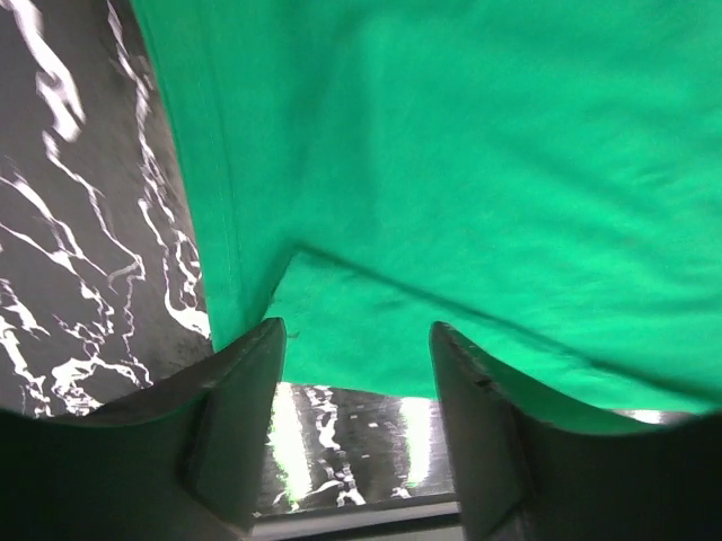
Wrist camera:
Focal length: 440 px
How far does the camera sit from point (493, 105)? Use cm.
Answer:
Roughly 19.2 cm from the viewpoint.
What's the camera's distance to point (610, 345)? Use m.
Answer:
Approximately 0.266 m.
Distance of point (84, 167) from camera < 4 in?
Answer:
No.
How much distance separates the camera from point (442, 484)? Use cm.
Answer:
32.1 cm, roughly.
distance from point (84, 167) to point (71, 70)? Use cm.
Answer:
They're about 3.9 cm apart.
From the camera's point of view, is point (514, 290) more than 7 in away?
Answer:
Yes.
